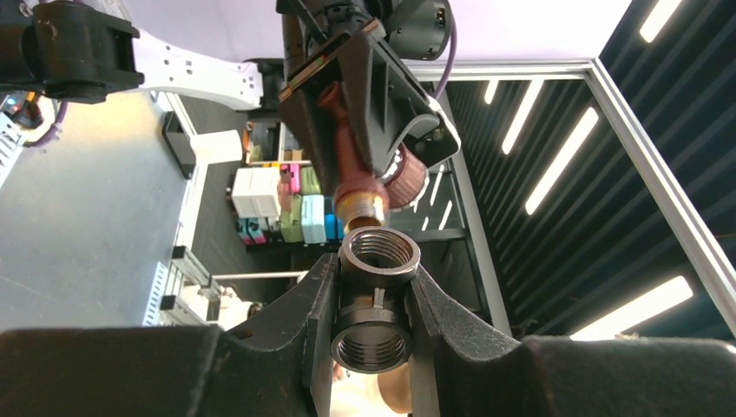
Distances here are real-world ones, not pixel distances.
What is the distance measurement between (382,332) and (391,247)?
30mm

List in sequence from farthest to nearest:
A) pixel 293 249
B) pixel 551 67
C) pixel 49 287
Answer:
pixel 293 249 → pixel 551 67 → pixel 49 287

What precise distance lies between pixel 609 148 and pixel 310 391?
2.934 m

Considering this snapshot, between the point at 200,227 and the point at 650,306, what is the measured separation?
10.357 ft

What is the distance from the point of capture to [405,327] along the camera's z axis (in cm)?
10.7

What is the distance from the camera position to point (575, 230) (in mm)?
2898

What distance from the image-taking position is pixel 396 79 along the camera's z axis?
239mm

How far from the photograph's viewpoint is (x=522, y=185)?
3650mm

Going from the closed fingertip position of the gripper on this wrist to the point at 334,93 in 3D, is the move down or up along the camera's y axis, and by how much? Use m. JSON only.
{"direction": "up", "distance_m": 0.089}

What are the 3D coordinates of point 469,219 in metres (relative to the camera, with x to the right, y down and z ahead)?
(1.149, 0.086, 4.559)

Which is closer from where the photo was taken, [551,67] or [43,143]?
[43,143]

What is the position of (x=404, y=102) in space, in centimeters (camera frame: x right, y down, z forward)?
(2.0, -7.4, 25.5)

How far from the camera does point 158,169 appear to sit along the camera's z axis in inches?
28.86

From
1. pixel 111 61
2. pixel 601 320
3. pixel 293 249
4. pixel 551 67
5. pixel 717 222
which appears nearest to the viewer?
pixel 111 61

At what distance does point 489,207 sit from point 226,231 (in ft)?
9.520

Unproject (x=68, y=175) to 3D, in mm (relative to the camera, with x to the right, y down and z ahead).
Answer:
(-407, -48, 491)

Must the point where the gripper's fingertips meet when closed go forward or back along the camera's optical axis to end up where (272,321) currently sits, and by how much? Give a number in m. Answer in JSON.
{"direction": "back", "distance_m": 0.072}

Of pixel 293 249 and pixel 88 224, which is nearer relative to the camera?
pixel 88 224

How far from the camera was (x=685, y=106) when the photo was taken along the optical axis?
6.299 ft

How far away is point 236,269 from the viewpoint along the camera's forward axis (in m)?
3.940

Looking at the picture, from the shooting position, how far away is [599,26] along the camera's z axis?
2.426ft

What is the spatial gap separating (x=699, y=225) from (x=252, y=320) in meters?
0.777

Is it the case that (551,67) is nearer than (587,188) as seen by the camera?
Yes

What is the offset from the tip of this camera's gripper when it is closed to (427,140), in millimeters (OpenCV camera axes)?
(47, -81, 177)

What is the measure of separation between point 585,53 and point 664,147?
1.678 m

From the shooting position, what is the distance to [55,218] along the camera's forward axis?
465mm

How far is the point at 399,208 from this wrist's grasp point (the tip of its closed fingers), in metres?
0.104
